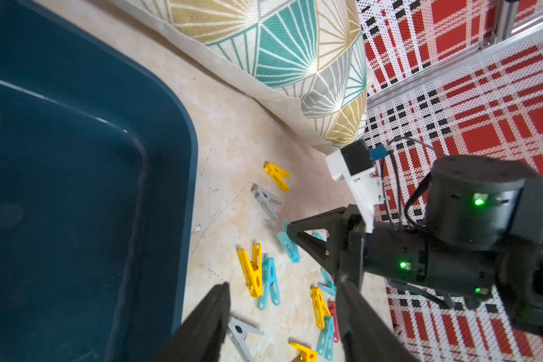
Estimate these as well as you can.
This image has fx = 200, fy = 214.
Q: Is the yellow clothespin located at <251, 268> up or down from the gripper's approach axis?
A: The gripper should go down.
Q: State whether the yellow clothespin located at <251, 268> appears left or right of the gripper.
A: I'd say left.
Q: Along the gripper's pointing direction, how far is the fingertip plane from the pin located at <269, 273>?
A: That'd be 118 millimeters.
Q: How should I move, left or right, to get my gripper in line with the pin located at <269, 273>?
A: Confirmed: left.
